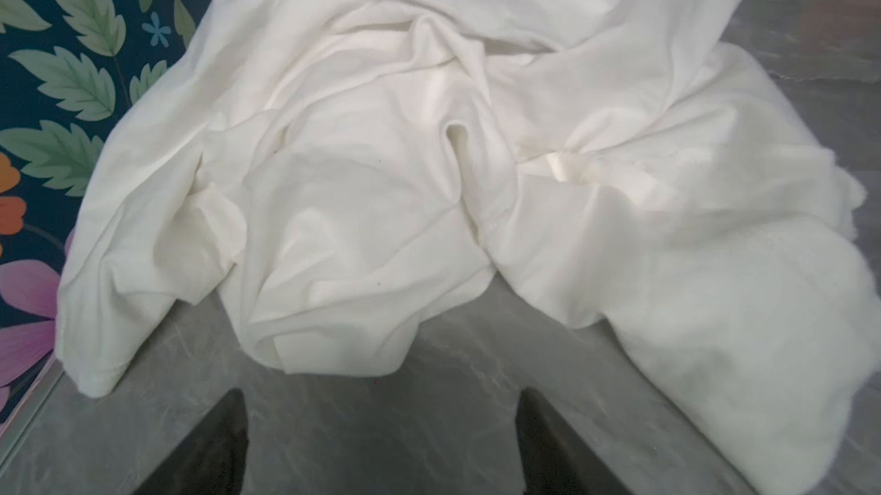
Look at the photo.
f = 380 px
**Question:** How far is the large white cloth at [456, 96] in front of your fingers, counting only the direction they point?
Options: 182 mm | 110 mm | 302 mm
**Answer:** 110 mm

**Question:** Find the left/right offset of the large white cloth relative to the tips of the gripper.
Options: right 34 mm | left 34 mm
**Answer:** right 34 mm

**Question:** In the gripper frame, where vertically is the large white cloth compared with the gripper's line of pointing?
Options: up 49 mm | down 49 mm
**Answer:** up 49 mm

